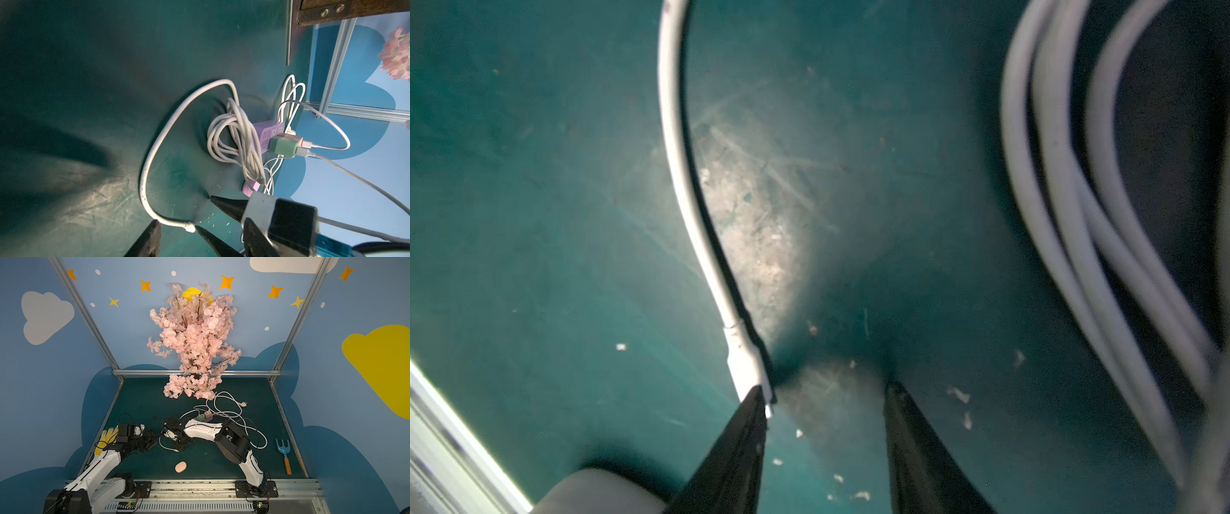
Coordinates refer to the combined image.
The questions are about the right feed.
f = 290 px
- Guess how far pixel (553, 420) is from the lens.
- Roughly 12.2 centimeters from the viewpoint.
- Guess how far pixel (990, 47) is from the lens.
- Roughly 7.1 centimeters from the viewpoint.
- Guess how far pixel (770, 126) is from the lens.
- Roughly 8.2 centimeters from the viewpoint.
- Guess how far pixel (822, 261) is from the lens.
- Roughly 9.0 centimeters from the viewpoint.
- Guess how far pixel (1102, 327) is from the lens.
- Roughly 7.9 centimeters from the viewpoint.
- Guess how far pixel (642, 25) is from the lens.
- Roughly 8.0 centimeters from the viewpoint.
